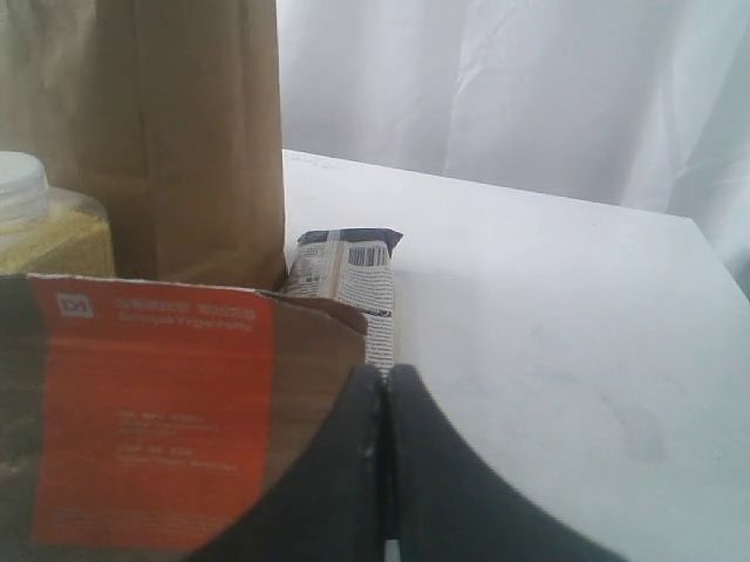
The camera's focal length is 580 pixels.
claw alignment to the bag located at 186,130 - 4 in to the left; 1 in up
the bottle located at 36,217 lateral position vs fingertips - 6 in to the left
nearest fingertip candidate the packet located at 350,275 vs the pouch located at 154,422 - the pouch
TCP approach offset of the bottle located at 36,217 - 7 in
the bag located at 186,130 depth (from camera) - 13 in
